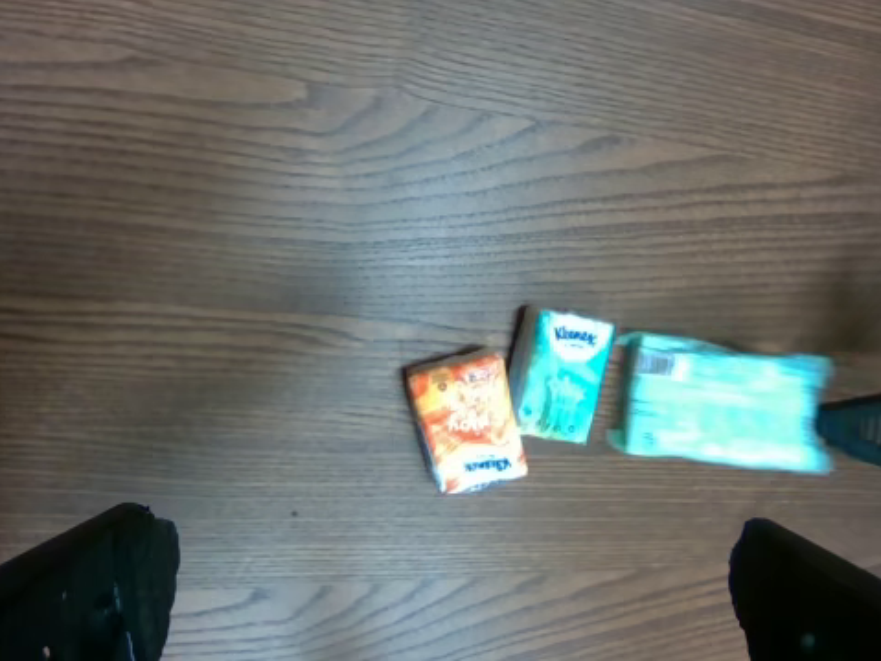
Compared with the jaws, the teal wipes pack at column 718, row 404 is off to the right.
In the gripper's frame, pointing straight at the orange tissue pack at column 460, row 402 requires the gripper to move down.
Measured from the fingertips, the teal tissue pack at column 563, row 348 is 9.9 inches away.
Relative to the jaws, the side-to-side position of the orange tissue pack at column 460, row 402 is 0.2 inches right.
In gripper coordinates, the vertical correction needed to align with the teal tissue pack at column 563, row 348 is 3.4 inches down.
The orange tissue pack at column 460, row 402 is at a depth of 12.9 inches.
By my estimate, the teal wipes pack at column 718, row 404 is 14.6 inches from the camera.
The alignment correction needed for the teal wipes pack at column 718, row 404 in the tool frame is 6.5 inches right and 5.2 inches down.
